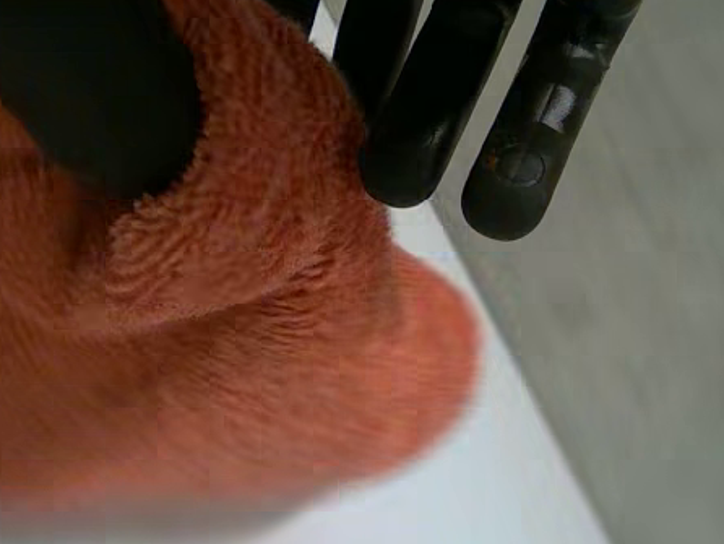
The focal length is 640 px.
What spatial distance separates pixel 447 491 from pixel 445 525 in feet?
0.077

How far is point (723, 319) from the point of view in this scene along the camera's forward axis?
0.561m

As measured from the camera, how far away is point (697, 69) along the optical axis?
1.831 ft

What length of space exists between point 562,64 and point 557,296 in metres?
0.524

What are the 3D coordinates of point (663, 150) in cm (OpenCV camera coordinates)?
(26.2, -10.7, 57.3)

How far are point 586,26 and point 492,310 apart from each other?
53.8 centimetres

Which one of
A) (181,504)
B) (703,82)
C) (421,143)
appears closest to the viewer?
(421,143)

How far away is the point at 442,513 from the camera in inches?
14.17

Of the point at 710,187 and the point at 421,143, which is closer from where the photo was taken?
the point at 421,143

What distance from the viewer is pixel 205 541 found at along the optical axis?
0.221 m

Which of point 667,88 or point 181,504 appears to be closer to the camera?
point 181,504

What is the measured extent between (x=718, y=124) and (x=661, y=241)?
0.354 ft

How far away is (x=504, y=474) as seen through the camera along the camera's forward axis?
45.7 centimetres

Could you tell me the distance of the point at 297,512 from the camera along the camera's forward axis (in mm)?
265

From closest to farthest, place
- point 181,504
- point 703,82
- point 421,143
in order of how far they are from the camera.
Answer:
point 421,143
point 181,504
point 703,82

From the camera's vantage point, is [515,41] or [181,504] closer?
[181,504]

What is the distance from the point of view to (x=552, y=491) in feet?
1.723

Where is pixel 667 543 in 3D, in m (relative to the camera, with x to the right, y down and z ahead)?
(0.261, 0.232, 0.590)

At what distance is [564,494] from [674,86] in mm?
358

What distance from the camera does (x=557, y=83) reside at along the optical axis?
11.9 centimetres

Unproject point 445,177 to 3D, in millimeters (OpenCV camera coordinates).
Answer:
(85, -97, 662)

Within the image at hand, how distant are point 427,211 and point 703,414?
0.958 ft

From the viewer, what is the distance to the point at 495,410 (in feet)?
1.675
